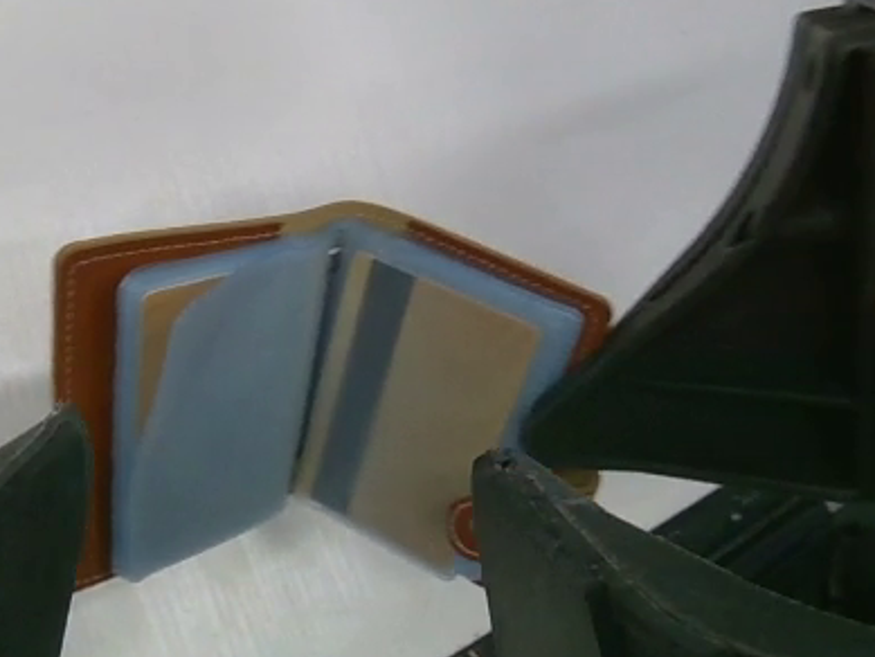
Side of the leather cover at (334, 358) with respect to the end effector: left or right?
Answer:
right
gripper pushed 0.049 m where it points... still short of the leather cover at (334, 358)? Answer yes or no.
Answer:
Yes.
